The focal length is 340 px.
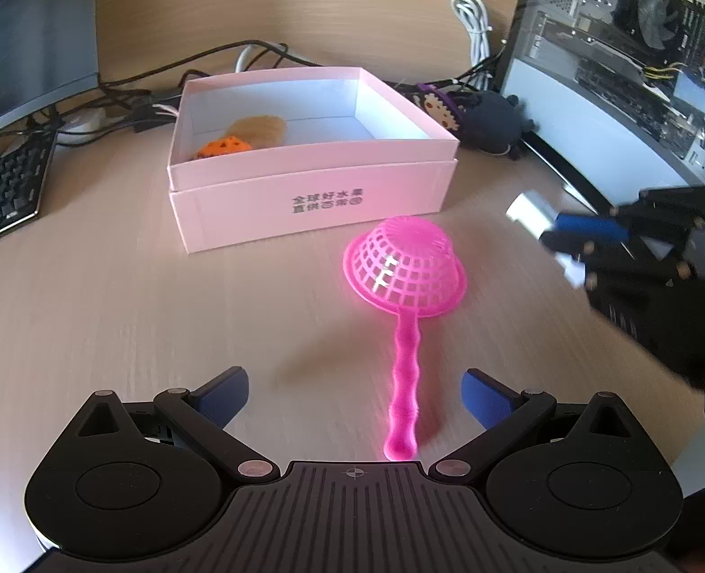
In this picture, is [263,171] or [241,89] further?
[241,89]

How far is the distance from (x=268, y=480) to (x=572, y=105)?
432 mm

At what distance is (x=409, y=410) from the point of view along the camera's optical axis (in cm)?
15.3

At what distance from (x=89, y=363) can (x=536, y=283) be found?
297mm

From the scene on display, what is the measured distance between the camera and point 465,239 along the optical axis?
0.810 feet

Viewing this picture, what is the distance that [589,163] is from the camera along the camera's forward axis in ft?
0.956

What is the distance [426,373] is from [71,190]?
0.346 meters

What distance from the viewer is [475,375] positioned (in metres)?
0.121

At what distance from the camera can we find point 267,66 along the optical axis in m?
0.354

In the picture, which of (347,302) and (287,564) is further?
(347,302)

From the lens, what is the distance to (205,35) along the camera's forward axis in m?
0.313

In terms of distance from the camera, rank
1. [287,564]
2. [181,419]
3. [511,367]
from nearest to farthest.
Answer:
[287,564] → [181,419] → [511,367]

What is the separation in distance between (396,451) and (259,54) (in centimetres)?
42.7

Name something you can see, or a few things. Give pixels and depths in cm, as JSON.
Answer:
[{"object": "pink box", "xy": [308, 204], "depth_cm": 20.9}, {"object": "pink strainer", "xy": [405, 281], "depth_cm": 19.2}]

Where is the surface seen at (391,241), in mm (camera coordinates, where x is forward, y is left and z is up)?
(195, -22, 26)

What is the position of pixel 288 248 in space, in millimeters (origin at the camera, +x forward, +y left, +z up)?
(216, 41, 24)

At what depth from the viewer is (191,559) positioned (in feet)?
0.119

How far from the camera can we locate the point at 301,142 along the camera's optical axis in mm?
303
